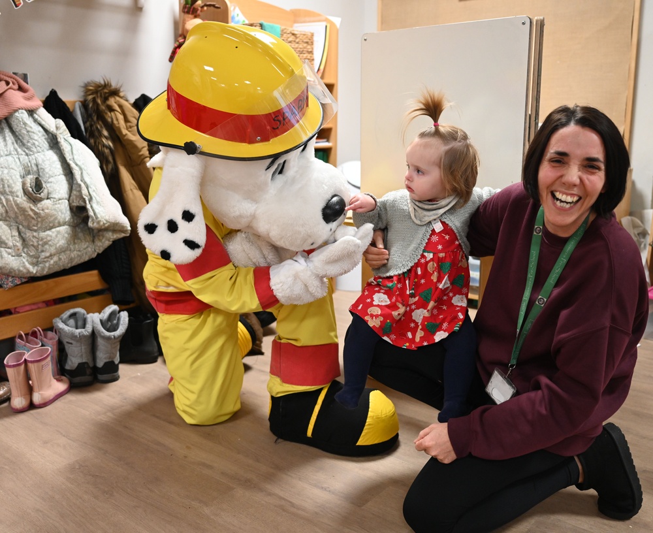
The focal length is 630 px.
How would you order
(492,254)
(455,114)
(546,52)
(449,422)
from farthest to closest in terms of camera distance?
(546,52)
(455,114)
(492,254)
(449,422)

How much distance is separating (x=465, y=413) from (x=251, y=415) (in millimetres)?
703

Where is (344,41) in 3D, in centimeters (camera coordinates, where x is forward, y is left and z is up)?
(403, -12, 145)

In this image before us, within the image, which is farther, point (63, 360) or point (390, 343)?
point (63, 360)

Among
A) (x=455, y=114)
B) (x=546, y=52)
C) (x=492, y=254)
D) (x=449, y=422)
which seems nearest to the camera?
(x=449, y=422)

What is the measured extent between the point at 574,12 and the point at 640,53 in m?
0.39

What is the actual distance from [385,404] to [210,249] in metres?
0.65

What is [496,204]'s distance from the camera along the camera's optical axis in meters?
1.59

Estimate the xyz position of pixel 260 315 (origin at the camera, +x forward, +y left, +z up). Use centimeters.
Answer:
(262, 28, -21)

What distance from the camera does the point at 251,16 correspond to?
308 cm

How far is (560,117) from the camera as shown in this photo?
1.29 meters

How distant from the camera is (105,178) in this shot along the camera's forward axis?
2500mm

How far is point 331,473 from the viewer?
5.42 feet

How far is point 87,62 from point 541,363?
7.22 ft

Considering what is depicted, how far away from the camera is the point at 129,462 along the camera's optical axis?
5.59ft

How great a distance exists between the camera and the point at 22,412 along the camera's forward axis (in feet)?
6.56

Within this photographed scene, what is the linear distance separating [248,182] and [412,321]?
1.81 feet

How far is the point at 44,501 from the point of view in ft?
5.03

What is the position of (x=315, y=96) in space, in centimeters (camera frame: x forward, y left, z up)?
(167, 3, 45)

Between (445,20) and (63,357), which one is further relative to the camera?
(445,20)

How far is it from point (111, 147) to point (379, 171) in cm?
109

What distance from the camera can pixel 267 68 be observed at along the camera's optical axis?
1.44 meters

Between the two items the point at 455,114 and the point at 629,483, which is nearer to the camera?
the point at 629,483
